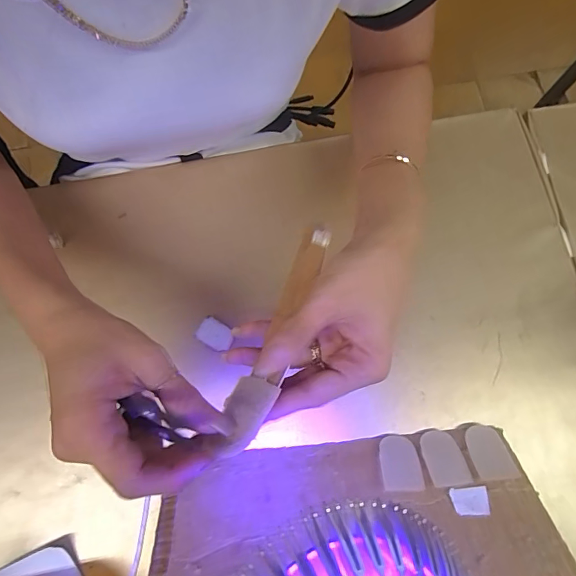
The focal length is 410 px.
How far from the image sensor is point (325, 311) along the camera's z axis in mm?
235

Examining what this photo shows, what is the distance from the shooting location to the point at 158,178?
42.7cm

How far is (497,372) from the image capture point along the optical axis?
385mm

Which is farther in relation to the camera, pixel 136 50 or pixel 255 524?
pixel 255 524

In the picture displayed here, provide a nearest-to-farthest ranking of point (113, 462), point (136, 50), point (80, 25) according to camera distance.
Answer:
point (113, 462) → point (80, 25) → point (136, 50)

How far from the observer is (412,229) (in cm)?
26.7

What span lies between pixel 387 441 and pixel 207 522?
164 millimetres

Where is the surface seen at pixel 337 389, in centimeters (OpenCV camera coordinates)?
(2.9, 5.9, 24.0)

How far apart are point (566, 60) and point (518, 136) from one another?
42.83 inches

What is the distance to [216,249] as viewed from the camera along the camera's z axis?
406 mm

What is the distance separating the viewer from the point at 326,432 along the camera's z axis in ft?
1.24

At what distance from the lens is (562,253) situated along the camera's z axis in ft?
1.38

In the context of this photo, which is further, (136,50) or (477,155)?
(477,155)

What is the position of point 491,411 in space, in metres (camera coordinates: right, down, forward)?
(0.187, 0.113, 0.376)

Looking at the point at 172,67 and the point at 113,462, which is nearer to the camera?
the point at 113,462

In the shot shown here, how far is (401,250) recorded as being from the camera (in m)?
0.26

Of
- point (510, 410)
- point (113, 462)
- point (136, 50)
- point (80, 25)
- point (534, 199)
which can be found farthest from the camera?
point (534, 199)

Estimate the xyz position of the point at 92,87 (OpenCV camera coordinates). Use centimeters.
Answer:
(-11.7, -12.0, 24.7)

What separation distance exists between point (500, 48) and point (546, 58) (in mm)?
137

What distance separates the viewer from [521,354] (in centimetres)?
38.9

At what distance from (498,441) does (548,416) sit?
6.0cm

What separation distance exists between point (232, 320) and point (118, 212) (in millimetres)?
161

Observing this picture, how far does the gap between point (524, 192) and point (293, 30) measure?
0.31 m
